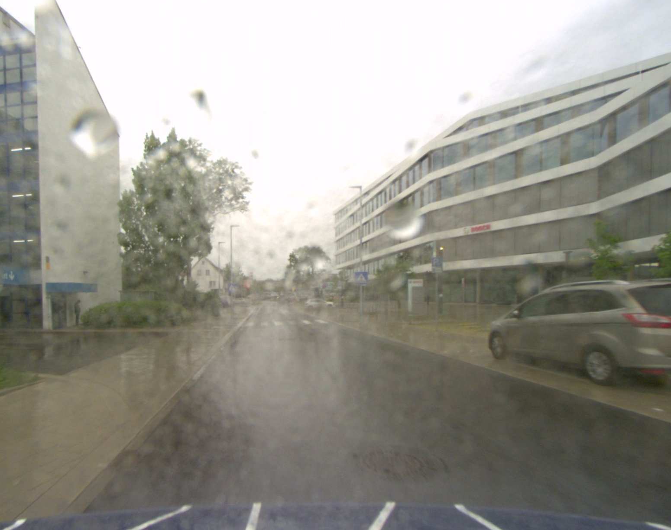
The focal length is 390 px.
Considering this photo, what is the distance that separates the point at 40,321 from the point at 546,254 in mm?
47544

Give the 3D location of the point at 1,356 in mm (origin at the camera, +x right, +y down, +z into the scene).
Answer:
(-6138, 1632, 6020)

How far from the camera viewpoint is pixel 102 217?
30.0 meters

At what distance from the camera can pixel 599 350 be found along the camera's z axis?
706 cm

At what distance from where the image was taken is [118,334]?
19.2 metres

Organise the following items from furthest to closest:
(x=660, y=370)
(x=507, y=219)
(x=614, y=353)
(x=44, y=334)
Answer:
1. (x=507, y=219)
2. (x=44, y=334)
3. (x=614, y=353)
4. (x=660, y=370)

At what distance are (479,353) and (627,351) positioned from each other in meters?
4.77

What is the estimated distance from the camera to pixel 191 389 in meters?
7.10

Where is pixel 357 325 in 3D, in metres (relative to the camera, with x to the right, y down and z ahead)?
(0.90, 3.40, 22.00)

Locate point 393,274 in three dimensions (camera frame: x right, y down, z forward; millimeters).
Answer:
(5981, 1289, 48138)

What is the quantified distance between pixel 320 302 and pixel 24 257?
118ft

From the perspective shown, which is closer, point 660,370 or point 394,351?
point 660,370

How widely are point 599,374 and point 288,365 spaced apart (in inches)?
234

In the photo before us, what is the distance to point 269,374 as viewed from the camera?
27.5ft

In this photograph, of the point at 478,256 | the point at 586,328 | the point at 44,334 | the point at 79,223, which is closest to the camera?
the point at 586,328

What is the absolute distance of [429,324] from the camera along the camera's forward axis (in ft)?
71.6

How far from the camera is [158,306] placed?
21447 mm

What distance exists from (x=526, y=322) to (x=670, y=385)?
2.69 metres

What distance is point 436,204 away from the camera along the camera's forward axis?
59.2 metres

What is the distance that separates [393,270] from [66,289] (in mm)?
35294

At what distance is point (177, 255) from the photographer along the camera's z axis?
89.1 feet

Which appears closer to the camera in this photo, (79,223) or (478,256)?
(79,223)

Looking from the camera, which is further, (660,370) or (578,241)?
(578,241)
